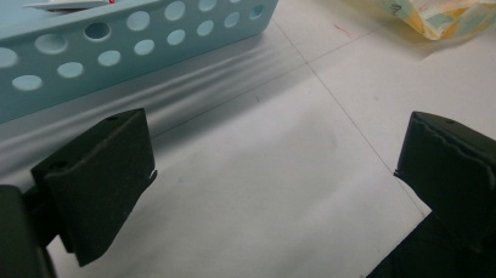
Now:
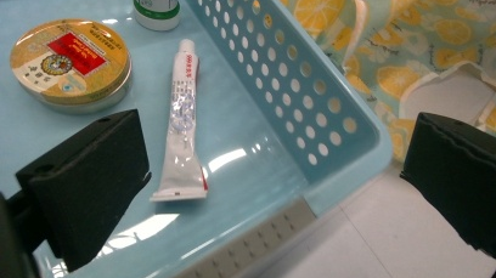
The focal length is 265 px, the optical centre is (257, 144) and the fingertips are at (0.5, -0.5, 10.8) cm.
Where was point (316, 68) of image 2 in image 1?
out of view
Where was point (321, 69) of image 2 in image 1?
out of view
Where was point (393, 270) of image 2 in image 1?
[369, 132]
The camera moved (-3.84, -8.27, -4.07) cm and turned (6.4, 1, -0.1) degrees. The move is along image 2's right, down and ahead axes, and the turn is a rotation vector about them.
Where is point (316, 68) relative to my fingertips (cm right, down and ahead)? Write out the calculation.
In image 1: out of view, so can't triangulate
Depth by eye ≈ 15.9 cm
Right of the camera = (x − centre x) × depth ÷ focal length = (316 − 257) × 15.9 ÷ 265 = 3.5 cm
Down from the camera = (y − centre y) × depth ÷ focal length = (68 − 144) × 15.9 ÷ 265 = -4.6 cm
Offset = (right, down, depth) − fingertips = (3.5, -4.6, 15.9) − (0.5, -0.5, 10.8) = (3.0, -4.1, 5.1) cm
Between the fingers? no
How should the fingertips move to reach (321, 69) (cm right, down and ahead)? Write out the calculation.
In image 1: out of view, so can't triangulate
Depth by eye ≈ 15.6 cm
Right of the camera = (x − centre x) × depth ÷ focal length = (321 − 257) × 15.6 ÷ 265 = 3.8 cm
Down from the camera = (y − centre y) × depth ÷ focal length = (69 − 144) × 15.6 ÷ 265 = -4.4 cm
Offset = (right, down, depth) − fingertips = (3.8, -4.4, 15.6) − (0.5, -0.5, 10.8) = (3.3, -3.9, 4.8) cm
Between the fingers? no
